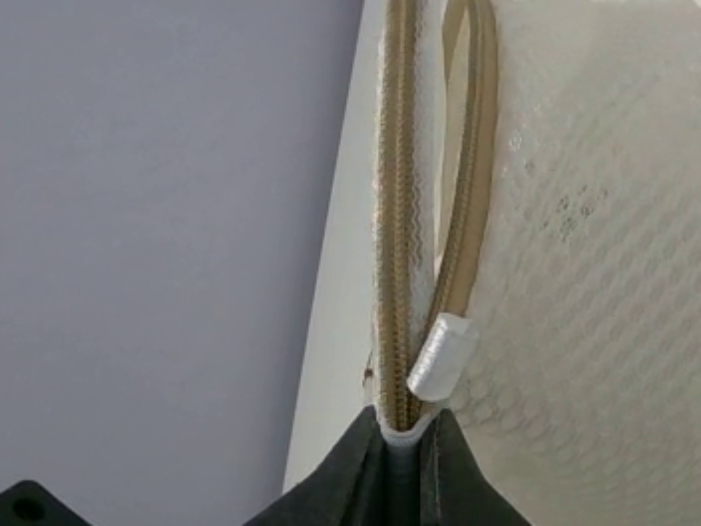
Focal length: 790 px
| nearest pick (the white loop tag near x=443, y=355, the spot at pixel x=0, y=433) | white loop tag near x=443, y=355 |
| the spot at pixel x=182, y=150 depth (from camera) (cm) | 82.0 |
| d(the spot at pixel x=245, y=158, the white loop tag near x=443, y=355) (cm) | 74.1 |
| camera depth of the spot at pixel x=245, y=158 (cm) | 84.0 |
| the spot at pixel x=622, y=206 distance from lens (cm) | 13.1 |
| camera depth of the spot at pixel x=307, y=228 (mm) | 850 |
